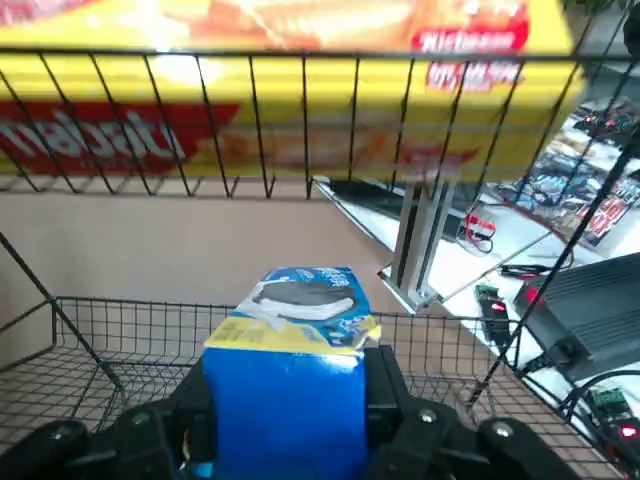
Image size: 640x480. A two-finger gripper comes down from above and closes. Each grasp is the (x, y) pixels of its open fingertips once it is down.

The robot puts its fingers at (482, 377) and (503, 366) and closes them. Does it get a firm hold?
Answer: Yes

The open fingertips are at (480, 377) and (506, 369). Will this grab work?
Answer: Yes

